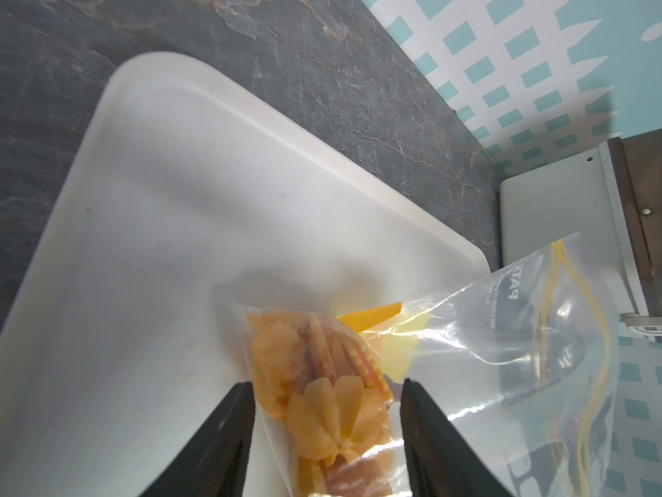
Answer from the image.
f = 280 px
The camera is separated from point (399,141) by 27.6 centimetres.
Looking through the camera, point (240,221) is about 14.4 centimetres away.
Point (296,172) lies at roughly 17.4 centimetres from the camera.
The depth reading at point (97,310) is 10.1 centimetres.
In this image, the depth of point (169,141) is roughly 12.6 centimetres.
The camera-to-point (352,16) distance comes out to 25.2 centimetres.
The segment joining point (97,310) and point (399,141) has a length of 26.3 centimetres.
